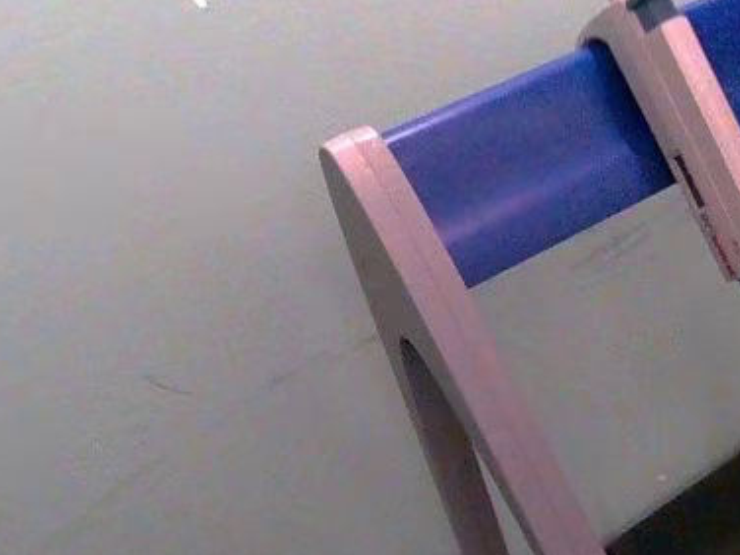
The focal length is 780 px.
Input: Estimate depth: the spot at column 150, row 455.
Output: 374 mm
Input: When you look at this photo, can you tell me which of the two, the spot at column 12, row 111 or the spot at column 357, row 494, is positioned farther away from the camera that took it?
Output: the spot at column 357, row 494
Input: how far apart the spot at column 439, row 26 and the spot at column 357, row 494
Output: 240 mm
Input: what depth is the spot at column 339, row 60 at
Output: 375 mm
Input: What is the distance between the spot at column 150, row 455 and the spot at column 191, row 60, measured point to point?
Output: 184 mm
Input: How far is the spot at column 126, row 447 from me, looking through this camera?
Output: 371 mm
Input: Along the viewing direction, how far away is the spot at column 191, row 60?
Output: 358 mm
